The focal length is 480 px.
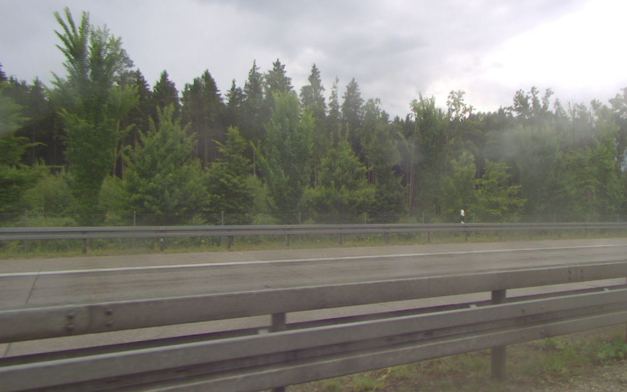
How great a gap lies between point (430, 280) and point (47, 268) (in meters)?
9.90

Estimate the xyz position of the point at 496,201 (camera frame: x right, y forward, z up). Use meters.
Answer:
(9.81, 25.14, -0.30)

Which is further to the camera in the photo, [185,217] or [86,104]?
[185,217]

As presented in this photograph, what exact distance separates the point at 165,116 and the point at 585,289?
16.1m

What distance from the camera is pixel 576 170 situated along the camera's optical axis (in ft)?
94.2

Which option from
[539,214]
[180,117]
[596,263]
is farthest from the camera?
[539,214]

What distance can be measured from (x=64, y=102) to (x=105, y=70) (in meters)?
1.68

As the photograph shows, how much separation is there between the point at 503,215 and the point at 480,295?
2317 centimetres

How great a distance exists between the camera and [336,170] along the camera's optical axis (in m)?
20.8

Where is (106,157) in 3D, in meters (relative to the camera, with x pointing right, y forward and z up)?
(-6.91, 17.10, 1.24)

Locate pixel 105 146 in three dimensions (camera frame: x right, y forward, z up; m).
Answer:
(-6.87, 16.92, 1.57)

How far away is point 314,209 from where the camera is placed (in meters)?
21.8

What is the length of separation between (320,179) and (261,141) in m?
3.02

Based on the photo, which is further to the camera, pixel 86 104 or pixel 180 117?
pixel 180 117

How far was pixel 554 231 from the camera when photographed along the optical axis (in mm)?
22377

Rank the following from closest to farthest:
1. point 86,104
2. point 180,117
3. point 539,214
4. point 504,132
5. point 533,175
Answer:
point 86,104 < point 180,117 < point 533,175 < point 539,214 < point 504,132

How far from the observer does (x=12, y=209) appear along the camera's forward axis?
54.6ft

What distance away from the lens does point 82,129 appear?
16639 mm

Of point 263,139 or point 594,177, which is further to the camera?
point 594,177

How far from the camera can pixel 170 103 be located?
18188 millimetres

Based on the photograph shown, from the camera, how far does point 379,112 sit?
222 ft

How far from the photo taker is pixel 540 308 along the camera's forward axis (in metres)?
3.89

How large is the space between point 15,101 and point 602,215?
1222 inches
